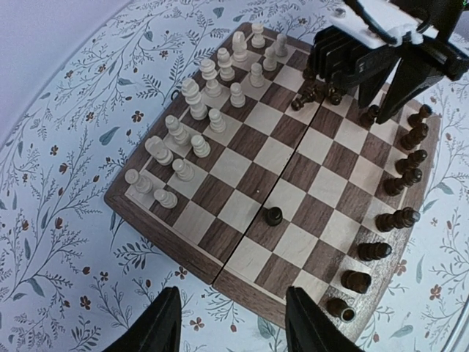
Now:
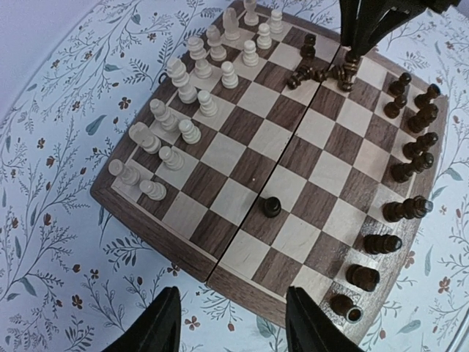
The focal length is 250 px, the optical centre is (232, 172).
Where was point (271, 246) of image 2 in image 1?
[273, 252]
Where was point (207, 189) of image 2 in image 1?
[215, 199]
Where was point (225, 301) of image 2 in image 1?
[228, 303]
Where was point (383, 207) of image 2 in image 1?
[376, 218]
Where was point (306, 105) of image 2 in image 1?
[307, 124]
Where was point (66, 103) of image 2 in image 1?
[80, 113]
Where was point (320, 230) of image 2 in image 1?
[318, 238]
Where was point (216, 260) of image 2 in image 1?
[222, 264]
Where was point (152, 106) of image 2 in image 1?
[167, 122]
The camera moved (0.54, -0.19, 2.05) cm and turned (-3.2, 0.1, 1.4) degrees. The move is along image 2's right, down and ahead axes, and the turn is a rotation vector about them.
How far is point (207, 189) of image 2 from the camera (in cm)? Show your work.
Same point in image 1: (215, 199)
Lens distortion: small
Without the rotation = (215, 199) rotated by (3.2, -0.1, -1.4) degrees = (215, 185)
Shift in x = 215 - 207 = 8 px, too small to triangulate
Depth: about 20.6 cm
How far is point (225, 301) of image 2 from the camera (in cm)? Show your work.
Same point in image 1: (228, 303)
Lens distortion: too large to triangulate
Depth: about 20.4 cm
